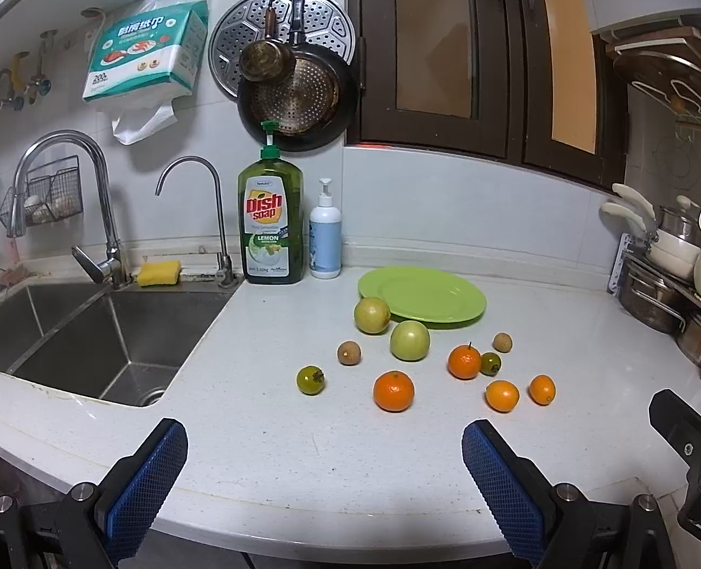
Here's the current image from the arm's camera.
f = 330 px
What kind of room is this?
A kitchen.
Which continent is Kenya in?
Kenya is in Africa.
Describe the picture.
Two gripper fingers reach toward a white countertop with scattered round fruits and a plate, beside a sink, bottles and hanging pans.
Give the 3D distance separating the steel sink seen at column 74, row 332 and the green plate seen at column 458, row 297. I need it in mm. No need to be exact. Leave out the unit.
747
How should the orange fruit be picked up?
Gently, without squeezing it.
